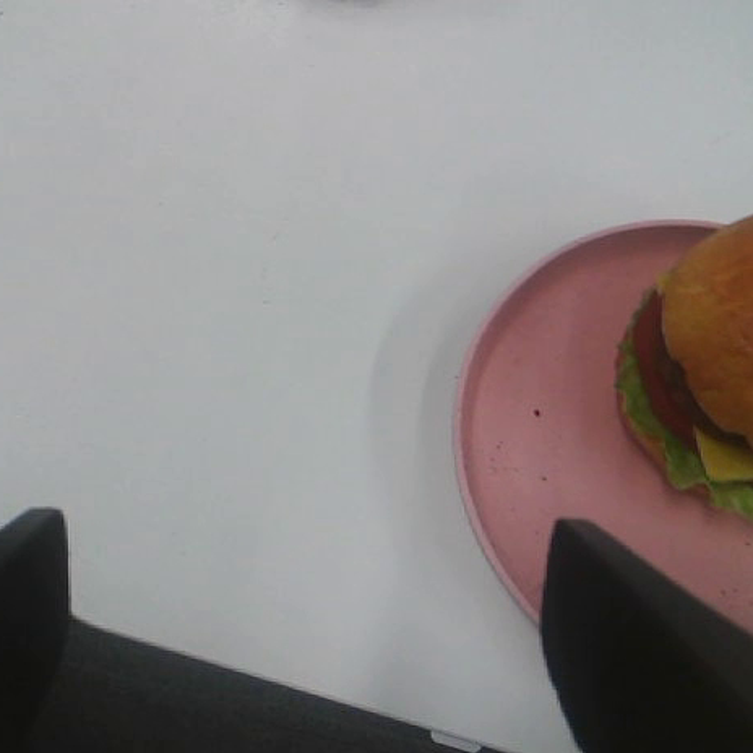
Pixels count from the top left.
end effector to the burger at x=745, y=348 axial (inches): 6.3
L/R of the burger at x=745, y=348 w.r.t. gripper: right
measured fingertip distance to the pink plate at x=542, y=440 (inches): 9.5
